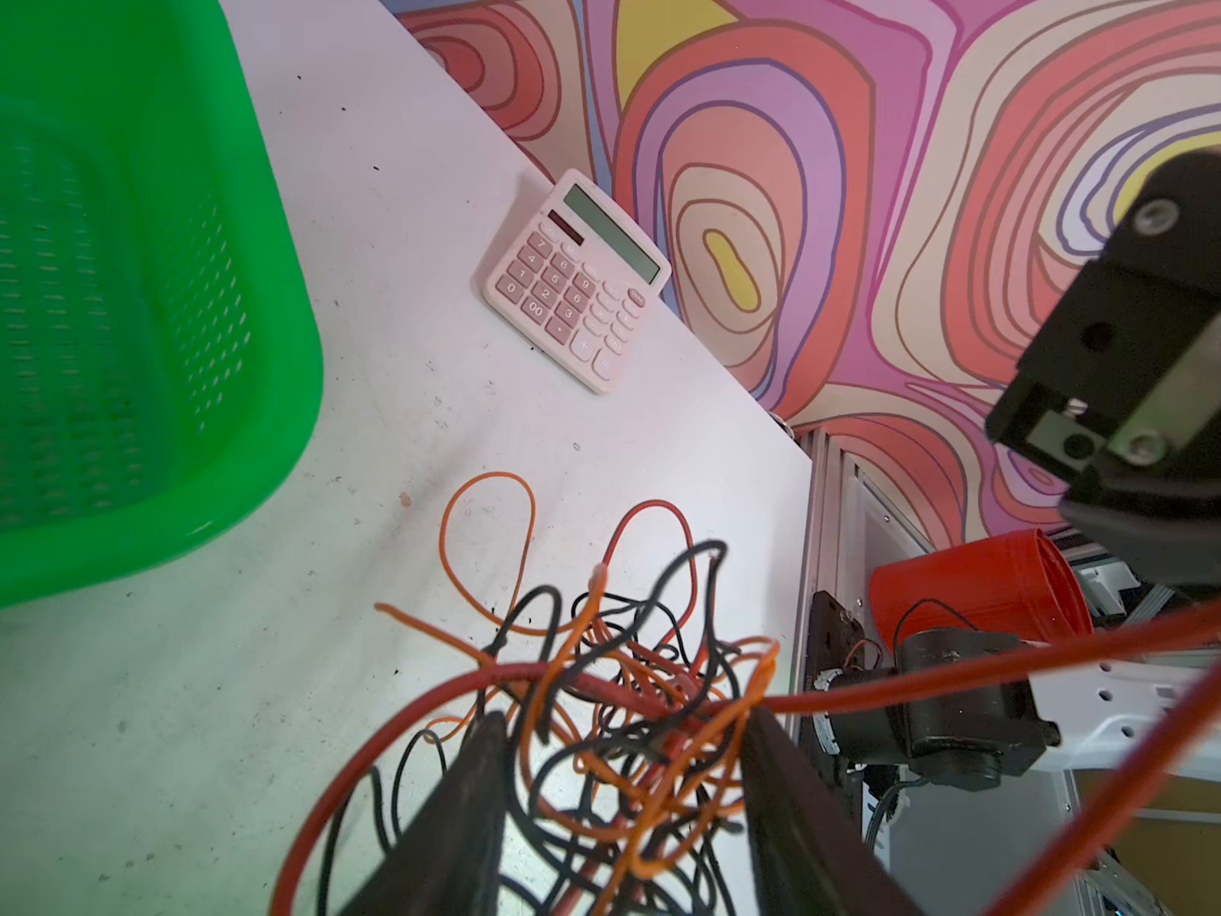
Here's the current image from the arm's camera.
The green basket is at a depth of 220 mm.
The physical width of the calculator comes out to 117 mm.
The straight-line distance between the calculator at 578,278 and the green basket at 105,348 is 276 mm.
